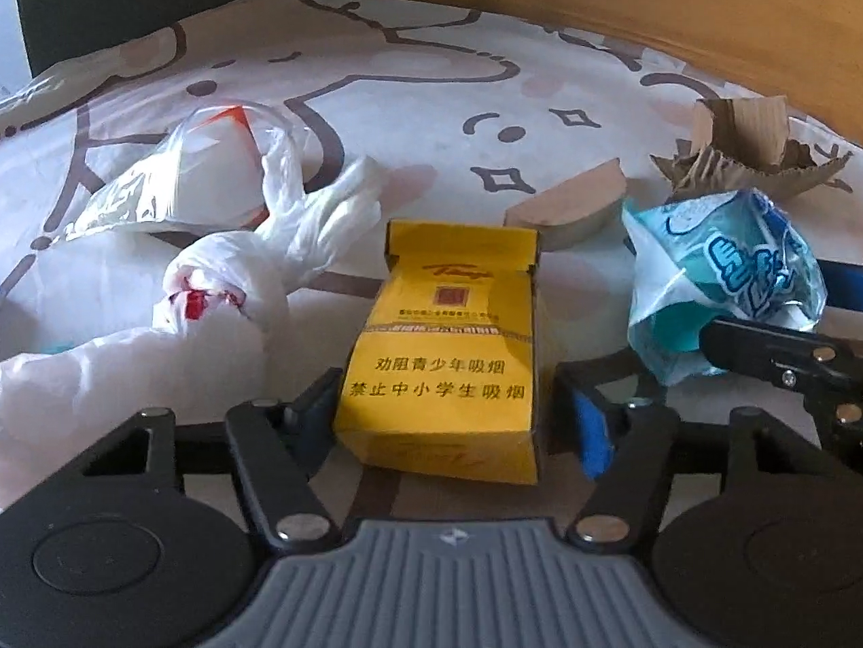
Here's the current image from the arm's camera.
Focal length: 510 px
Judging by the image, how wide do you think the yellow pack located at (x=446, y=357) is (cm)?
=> 5.0
